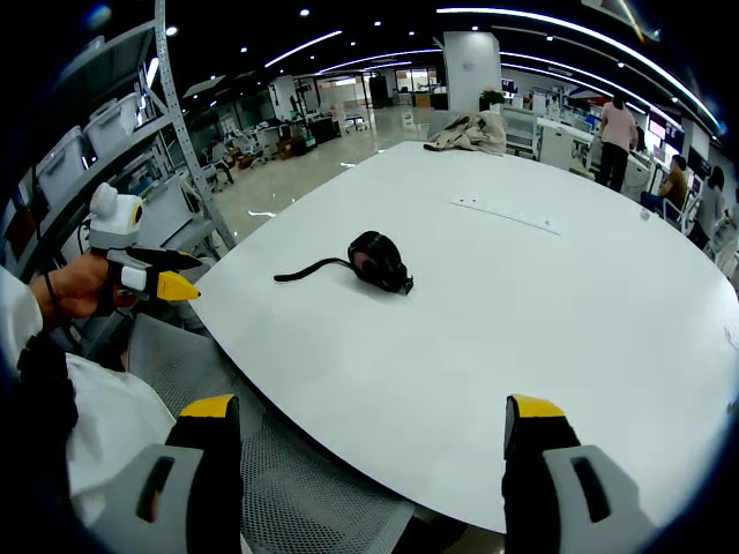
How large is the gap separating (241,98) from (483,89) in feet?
18.903

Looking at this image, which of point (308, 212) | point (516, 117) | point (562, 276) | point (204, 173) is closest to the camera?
point (562, 276)

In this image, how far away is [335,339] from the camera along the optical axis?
34.9 cm

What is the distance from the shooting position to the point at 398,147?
3.321ft

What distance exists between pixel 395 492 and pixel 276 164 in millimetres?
4865

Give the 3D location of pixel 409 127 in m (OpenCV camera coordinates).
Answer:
(0.759, -3.380, 4.410)

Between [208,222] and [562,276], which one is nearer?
[562,276]

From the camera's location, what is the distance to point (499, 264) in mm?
402

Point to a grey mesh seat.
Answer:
[323, 498]

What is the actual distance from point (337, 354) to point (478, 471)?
9.48 inches

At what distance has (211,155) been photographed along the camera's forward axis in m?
3.895

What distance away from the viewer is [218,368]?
338 mm

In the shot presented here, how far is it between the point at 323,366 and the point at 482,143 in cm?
108.7

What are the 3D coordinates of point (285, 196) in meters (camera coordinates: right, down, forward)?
(-1.042, -1.052, 2.633)

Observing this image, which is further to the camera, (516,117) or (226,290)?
(516,117)

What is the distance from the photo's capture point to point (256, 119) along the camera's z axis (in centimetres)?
483.0

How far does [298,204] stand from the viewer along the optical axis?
0.700 meters

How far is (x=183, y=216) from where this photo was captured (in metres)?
0.910
